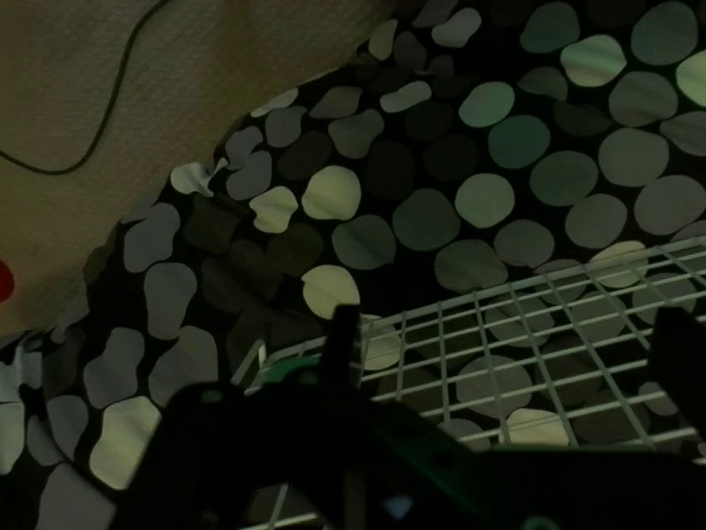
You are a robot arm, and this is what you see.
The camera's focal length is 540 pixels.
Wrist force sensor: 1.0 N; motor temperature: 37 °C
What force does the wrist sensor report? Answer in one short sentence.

The wrist force sensor reads 1.0 N.

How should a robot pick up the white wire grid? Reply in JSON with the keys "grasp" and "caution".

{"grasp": "Close the jaws around one of the wires, preferably along the outer edge.", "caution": "Avoid snagging the spotted fabric or bending the thin wires."}

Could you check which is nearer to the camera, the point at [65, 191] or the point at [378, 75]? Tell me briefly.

The point at [378, 75], by the look of it.

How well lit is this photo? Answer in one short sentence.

The photo is dim, and the gripper shows up mostly as a dark silhouette.

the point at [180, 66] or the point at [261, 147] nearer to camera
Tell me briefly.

The point at [261, 147], it seems.

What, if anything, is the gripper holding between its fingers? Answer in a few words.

Nothing clearly visible

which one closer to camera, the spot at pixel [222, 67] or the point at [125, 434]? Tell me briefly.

Should be the point at [125, 434].

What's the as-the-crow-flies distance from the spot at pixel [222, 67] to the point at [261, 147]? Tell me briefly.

About 67.3 centimeters, straight-line.

